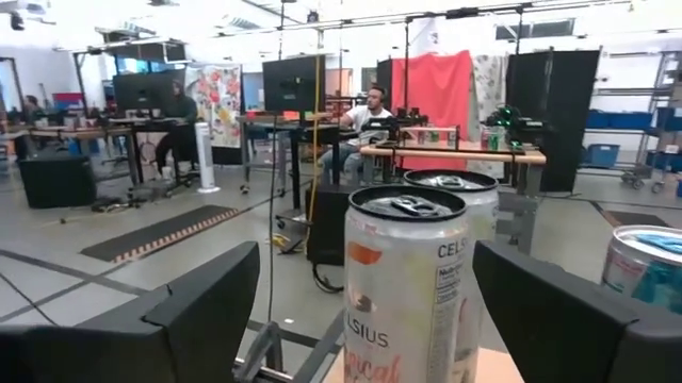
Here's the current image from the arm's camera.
Query: how far is the white canned beverage located at x=408, y=245 away from the gripper tips
Result: 0.034m
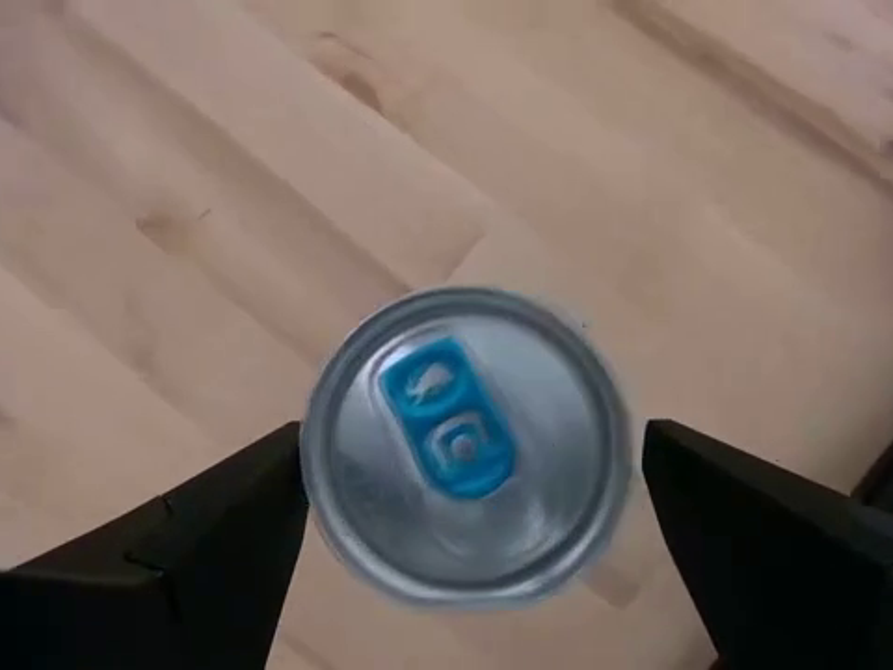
Query: how far is the silver can away from the gripper tips
Result: 0.018m
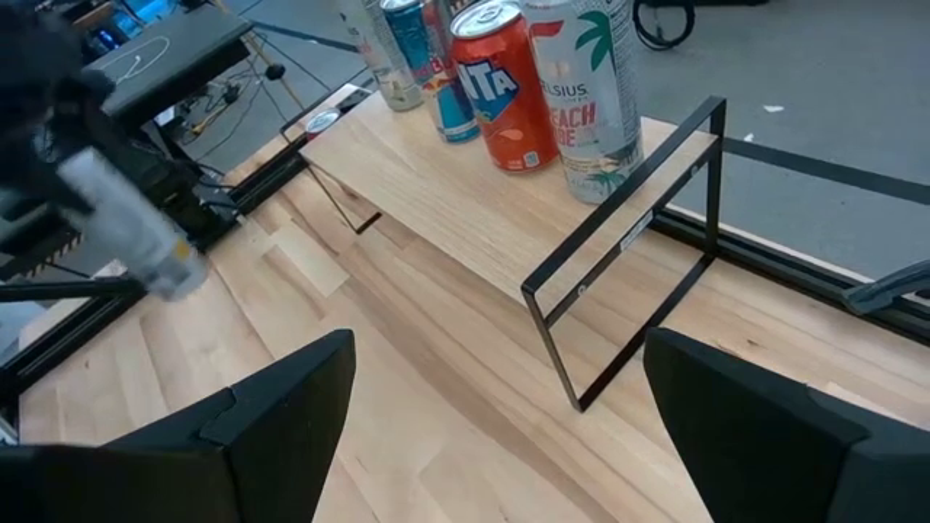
Query: how far is the blue canned beverage located at x=427, y=28 away from the gripper tips
Result: 0.337m
